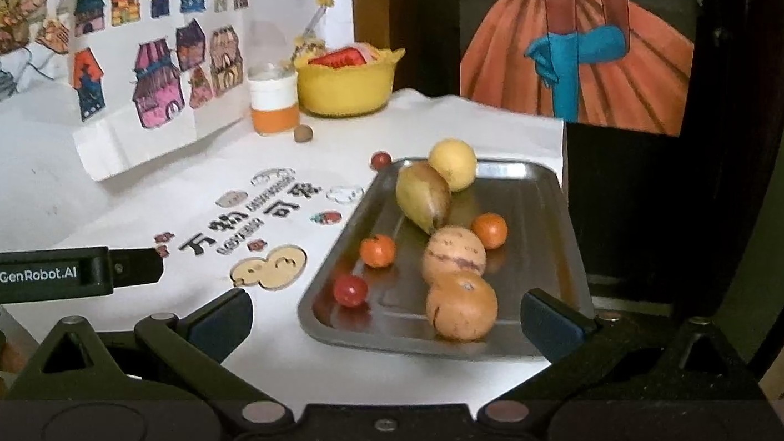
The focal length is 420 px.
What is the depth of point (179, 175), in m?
0.518
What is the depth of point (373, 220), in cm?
40.8
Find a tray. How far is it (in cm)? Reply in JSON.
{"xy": [540, 254], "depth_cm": 33.6}
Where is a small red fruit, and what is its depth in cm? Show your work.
Pixel: (352, 291)
Endpoints: (332, 291), (368, 291)
Size in pixels = 368 - 332 = 36 px
Real size ≈ 2.6 cm
Distance from the camera = focal length · real size / size in pixels = 420 · 2.6 / 36 = 30.3 cm
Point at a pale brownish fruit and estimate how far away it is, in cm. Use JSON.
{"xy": [463, 307], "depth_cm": 23.9}
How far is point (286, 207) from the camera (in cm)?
44.1
